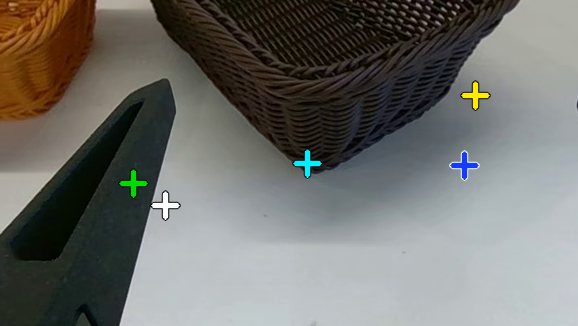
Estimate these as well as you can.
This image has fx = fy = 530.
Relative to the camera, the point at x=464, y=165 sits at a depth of 32.7 cm.
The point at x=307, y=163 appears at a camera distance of 32.3 cm.
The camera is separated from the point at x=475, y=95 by 37.0 cm.
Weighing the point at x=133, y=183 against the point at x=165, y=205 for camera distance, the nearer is the point at x=133, y=183.
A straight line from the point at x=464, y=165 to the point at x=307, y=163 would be 9.9 cm long.
